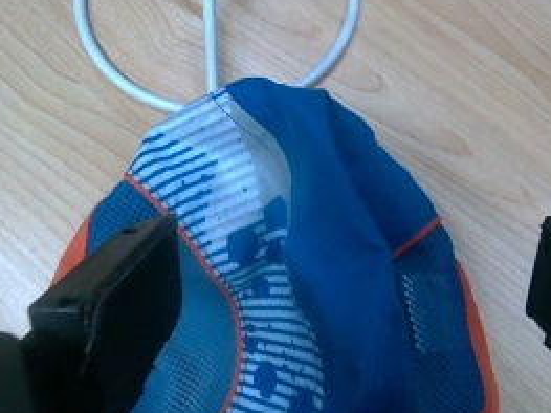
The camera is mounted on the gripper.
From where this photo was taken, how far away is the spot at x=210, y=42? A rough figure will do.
~0.21 metres.
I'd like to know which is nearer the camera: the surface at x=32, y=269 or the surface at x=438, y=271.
The surface at x=438, y=271.
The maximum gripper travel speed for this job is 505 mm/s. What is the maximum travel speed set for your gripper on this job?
The maximum gripper travel speed is 505 mm/s.
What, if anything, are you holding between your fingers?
Nothing is gripped between them
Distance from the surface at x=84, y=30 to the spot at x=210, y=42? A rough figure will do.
~0.06 metres.
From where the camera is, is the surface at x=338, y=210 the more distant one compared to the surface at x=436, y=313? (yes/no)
No.
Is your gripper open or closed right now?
My gripper is open, with its dark fingers apart on either side of the view.
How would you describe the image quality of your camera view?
The image is a little soft and grainy, but the main things in it are still easy to make out.
